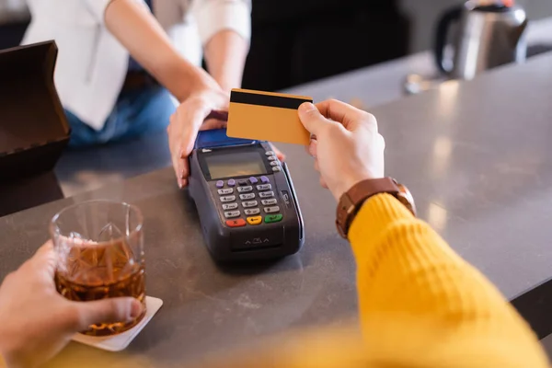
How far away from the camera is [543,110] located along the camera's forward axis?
1.13 m

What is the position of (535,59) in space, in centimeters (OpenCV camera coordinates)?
(57, -27, 138)

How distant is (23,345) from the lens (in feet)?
1.89

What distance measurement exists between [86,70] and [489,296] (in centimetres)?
101

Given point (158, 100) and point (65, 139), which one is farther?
point (158, 100)

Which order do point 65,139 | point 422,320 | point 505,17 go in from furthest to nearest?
point 505,17, point 65,139, point 422,320

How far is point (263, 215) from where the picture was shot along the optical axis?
0.73 m

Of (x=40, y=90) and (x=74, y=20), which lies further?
(x=74, y=20)

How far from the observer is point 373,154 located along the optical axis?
27.7 inches

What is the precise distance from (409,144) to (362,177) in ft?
1.23

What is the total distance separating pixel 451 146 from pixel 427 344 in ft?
2.34

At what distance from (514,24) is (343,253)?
1004mm

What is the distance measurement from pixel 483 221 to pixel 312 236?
224 millimetres

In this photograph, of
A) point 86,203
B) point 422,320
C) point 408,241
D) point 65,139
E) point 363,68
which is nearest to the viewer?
point 422,320

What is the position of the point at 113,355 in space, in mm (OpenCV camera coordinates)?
(-157, 166, 608)

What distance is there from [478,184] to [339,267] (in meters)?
0.29

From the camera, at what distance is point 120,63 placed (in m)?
1.29

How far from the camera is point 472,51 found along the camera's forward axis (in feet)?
5.25

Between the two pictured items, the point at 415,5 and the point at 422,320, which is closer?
the point at 422,320

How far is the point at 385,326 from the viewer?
0.39 m

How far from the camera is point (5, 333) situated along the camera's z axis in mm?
580

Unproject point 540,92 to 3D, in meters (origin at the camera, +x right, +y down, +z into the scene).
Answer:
(0.51, -0.18, 1.21)

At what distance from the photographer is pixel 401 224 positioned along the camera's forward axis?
59cm
